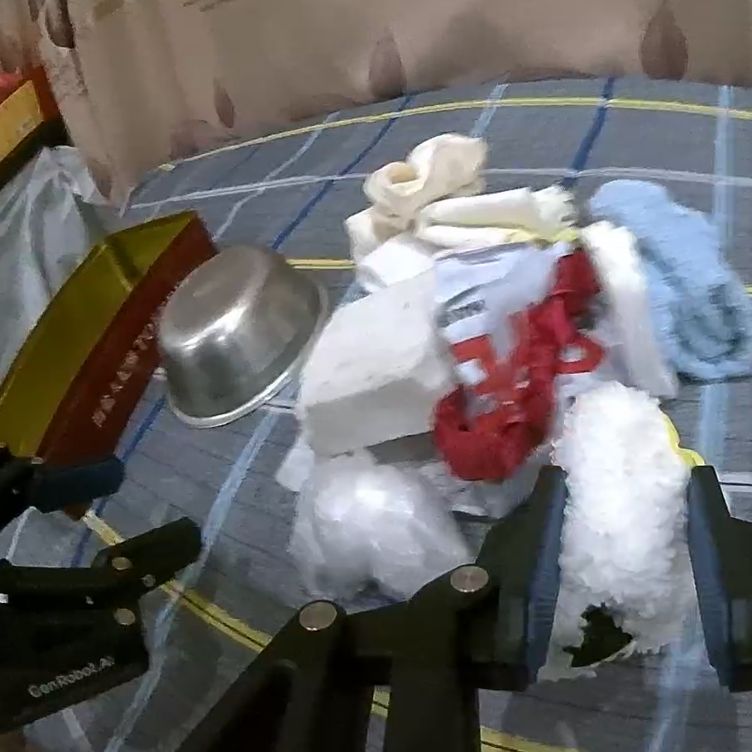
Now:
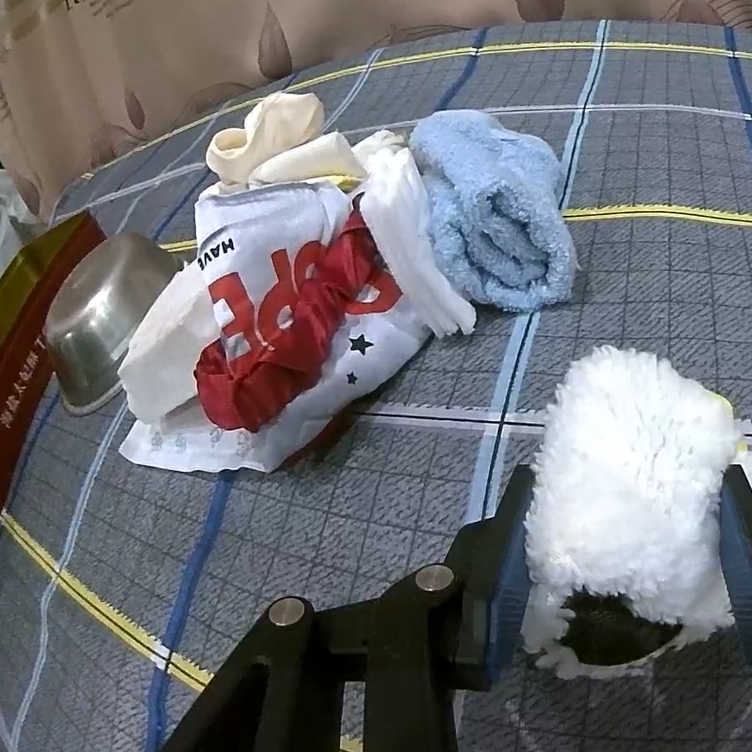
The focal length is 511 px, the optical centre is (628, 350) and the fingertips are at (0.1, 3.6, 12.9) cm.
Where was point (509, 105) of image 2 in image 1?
[650, 167]
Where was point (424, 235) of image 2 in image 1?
[649, 312]
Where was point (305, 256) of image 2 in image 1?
[531, 318]
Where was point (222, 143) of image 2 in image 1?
[390, 176]
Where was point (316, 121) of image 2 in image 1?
[480, 163]
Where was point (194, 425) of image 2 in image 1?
[379, 461]
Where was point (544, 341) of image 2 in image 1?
[733, 409]
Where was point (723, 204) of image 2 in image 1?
out of view
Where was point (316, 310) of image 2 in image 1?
[545, 371]
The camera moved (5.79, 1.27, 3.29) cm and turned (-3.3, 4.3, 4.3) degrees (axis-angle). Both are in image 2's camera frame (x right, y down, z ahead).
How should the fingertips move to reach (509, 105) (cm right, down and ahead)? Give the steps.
Same point in image 1: (650, 167)
Lens distortion: too large to triangulate
Estimated depth ≈ 29.7 cm
Right of the camera ≈ -7.7 cm
Down from the camera ≈ -15.9 cm
Offset = (right, down, depth) - fingertips = (-7.7, -15.9, 29.7) - (0.1, 3.6, 12.9) = (-7.8, -19.5, 16.8) cm
Would the fingertips close on that exact spot? no
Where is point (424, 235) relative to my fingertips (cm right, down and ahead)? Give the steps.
Same point in image 1: (649, 312)
Lens distortion: too large to triangulate
Estimated depth ≈ 15.0 cm
Right of the camera ≈ -6.5 cm
Down from the camera ≈ -3.7 cm
Offset = (right, down, depth) - fingertips = (-6.5, -3.7, 15.0) - (0.1, 3.6, 12.9) = (-6.6, -7.3, 2.1) cm
Would the fingertips close on that exact spot? no
